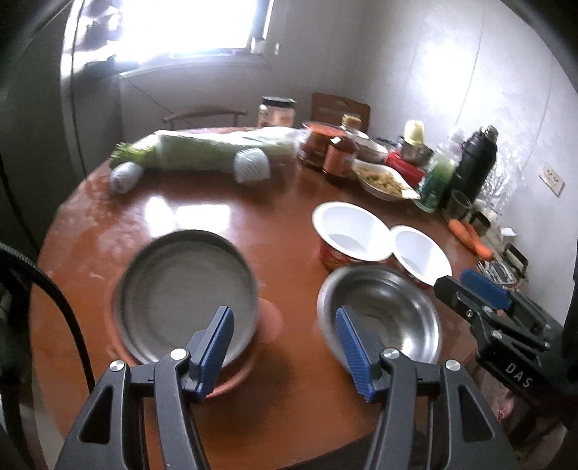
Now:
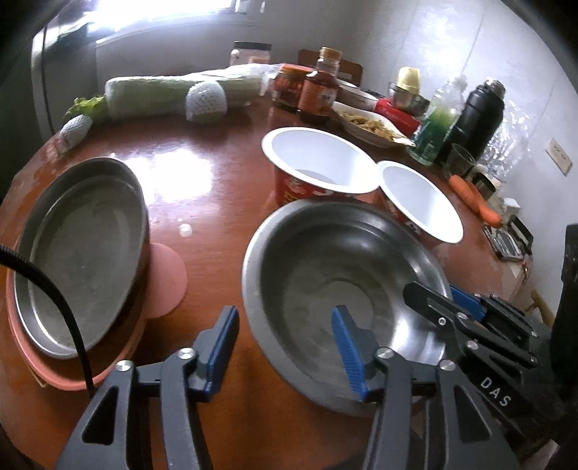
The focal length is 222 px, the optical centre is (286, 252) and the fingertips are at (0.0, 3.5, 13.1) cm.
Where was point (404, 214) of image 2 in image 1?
[408, 271]
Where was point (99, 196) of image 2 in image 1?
[200, 258]
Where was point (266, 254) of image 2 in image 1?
[331, 306]
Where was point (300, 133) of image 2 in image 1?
[338, 209]
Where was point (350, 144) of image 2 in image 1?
[372, 215]
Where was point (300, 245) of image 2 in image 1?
[345, 295]
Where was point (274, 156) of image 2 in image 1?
[322, 232]
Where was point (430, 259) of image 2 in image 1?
[426, 300]
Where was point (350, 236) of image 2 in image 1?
[375, 287]
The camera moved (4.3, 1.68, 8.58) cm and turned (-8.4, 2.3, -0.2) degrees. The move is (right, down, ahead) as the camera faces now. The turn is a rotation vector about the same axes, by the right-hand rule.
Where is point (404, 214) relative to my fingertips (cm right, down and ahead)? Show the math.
Same point in image 1: (408, 271)
Lens distortion: too large to triangulate
Depth ≈ 15.3 cm
Right of the camera ≈ 9.1 cm
Down from the camera ≈ -2.9 cm
From the fingertips = (right, down, depth) − fingertips = (9.1, -2.9, 15.3) − (0.0, 3.5, 13.1) = (9.1, -6.4, 2.2) cm
Between the fingers? no
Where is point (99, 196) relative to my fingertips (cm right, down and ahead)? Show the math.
Same point in image 1: (200, 258)
Lens distortion: too large to triangulate
Depth ≈ 11.5 cm
Right of the camera ≈ -13.6 cm
Down from the camera ≈ -4.1 cm
From the fingertips = (right, down, depth) − fingertips = (-13.6, -4.1, 11.5) − (0.0, 3.5, 13.1) = (-13.6, -7.6, -1.6) cm
Between the fingers? no
